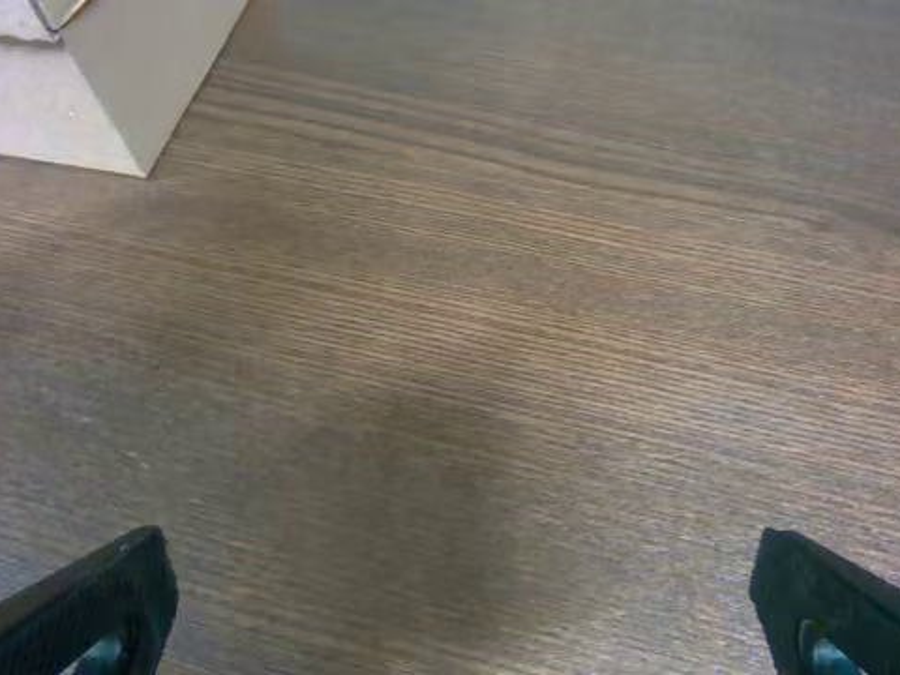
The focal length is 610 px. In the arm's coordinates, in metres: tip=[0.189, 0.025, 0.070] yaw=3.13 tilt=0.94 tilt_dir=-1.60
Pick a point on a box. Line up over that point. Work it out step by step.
Box: at (51, 81)
Where the gripper would land: (458, 609)
Gap right in the image: about -0.141 m
Gap up in the image: about 0.155 m
Image right, in the arm's axes = (cos(yaw), sin(yaw)) = (cos(3.13), sin(3.13)) = (-1.000, 0.012)
Image up, in the arm's axes = (-sin(yaw), cos(yaw)) = (-0.012, -1.000)
Move = gap right * image right + gap up * image up = -0.141 * (-1.000, 0.012) + 0.155 * (-0.012, -1.000) = (0.139, -0.157) m
Goal = tip + move = (0.189, 0.025) + (0.139, -0.157) = (0.328, -0.132) m
Distance to move = sqrt(0.139^2 + (-0.157)^2) = 0.210 m
Lined up before moving (within 0.02 m)? 0.210 >= 0.02, so no
